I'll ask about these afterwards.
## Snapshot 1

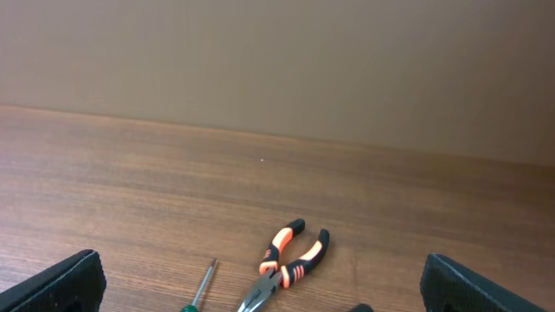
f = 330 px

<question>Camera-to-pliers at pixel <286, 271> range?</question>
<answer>0.322 m.</answer>
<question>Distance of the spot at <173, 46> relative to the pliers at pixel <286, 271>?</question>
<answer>0.450 m.</answer>
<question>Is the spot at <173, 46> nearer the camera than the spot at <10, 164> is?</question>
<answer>No.</answer>
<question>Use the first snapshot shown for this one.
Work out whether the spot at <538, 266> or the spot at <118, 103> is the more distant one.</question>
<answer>The spot at <118, 103>.</answer>
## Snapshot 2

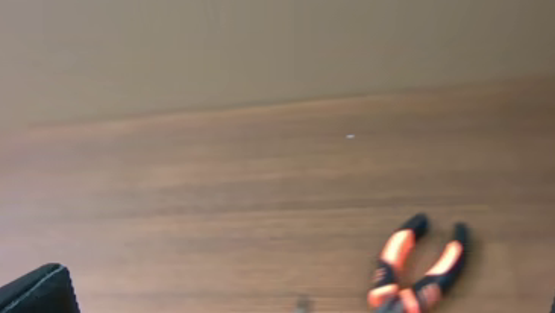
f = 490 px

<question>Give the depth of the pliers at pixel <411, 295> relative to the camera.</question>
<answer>0.319 m.</answer>
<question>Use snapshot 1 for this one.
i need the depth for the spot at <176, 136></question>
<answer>0.593 m.</answer>
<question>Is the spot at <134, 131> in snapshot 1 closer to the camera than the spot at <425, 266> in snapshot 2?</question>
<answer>No.</answer>
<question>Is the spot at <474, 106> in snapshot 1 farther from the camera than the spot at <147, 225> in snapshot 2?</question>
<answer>Yes.</answer>
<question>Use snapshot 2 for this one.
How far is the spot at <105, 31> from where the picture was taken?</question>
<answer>0.654 m.</answer>
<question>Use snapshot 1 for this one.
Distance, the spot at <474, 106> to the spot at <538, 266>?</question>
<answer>0.302 m.</answer>
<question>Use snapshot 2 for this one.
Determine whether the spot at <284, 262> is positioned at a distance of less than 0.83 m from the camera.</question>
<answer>Yes.</answer>
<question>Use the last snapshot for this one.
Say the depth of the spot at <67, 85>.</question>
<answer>0.710 m.</answer>
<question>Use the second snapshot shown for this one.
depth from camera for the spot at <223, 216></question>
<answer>0.462 m.</answer>
